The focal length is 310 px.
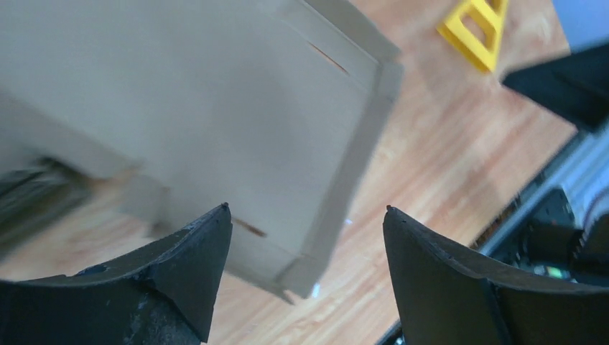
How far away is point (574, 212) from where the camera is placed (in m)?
0.49

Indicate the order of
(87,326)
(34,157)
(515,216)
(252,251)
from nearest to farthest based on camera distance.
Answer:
(87,326), (34,157), (252,251), (515,216)

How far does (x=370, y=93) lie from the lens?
0.35 metres

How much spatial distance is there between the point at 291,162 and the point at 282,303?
14.3cm

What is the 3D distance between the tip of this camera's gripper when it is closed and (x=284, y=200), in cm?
16.7

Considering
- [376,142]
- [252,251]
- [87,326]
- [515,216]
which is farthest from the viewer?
[515,216]

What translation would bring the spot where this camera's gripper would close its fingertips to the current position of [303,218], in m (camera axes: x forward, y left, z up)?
(0.173, 0.005, -0.028)

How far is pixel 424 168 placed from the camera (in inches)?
15.01

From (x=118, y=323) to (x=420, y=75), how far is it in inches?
15.49

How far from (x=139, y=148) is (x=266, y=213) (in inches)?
5.00

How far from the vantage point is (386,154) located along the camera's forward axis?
36.0 centimetres

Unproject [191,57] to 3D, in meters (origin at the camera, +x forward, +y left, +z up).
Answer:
(0.281, 0.108, 0.108)

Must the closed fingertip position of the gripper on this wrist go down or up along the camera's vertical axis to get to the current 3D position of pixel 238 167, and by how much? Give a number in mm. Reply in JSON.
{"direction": "up", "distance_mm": 25}

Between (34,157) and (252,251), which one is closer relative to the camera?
(34,157)

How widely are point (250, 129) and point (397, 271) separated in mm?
217

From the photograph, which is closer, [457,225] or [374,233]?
[374,233]

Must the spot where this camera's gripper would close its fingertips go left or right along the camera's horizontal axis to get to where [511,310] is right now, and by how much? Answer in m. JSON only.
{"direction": "right", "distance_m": 0.038}

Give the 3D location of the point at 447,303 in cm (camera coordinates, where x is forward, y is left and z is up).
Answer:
(8.2, -3.6, -3.4)

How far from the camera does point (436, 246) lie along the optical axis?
0.10 meters

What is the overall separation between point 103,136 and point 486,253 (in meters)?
0.46

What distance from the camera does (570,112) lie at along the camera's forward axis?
220mm

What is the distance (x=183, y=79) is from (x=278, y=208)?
149mm

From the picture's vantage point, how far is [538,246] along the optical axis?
416 millimetres

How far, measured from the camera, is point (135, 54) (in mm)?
264

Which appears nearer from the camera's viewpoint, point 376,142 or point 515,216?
point 376,142

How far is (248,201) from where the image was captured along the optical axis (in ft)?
0.99

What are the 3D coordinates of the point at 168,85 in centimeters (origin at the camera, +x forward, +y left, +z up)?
(27.4, 12.6, 8.0)
